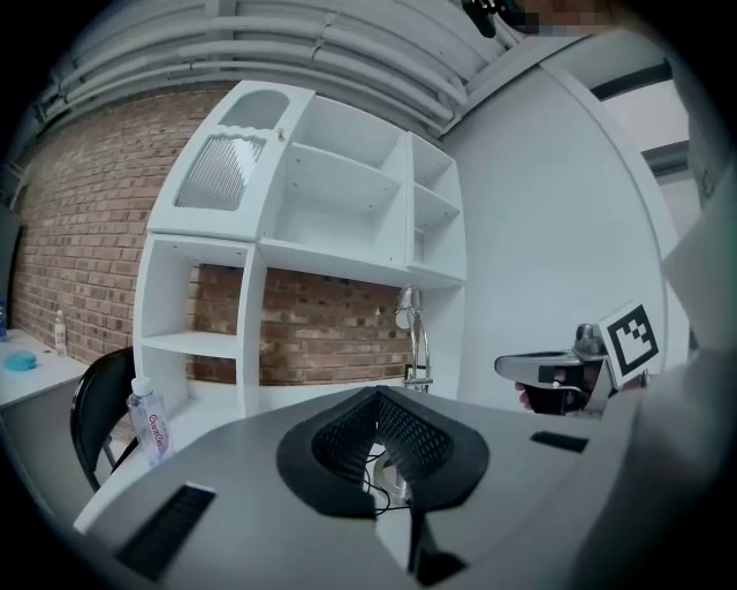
<question>What's the distance to the surface at (234,272) from the camera position? Tell me briefly.</question>
<answer>Roughly 0.549 m from the viewpoint.</answer>
<question>Estimate depth: the surface at (247,380). Tell me briefly.</question>
<answer>About 0.335 m.</answer>
<question>depth from camera for the surface at (289,354)
Answer in a sentence.</question>
<answer>That's 0.622 m.</answer>
<question>How far does the surface at (464,256) sit from the surface at (334,205)? Tell me briefly.</question>
<answer>Roughly 0.568 m.</answer>
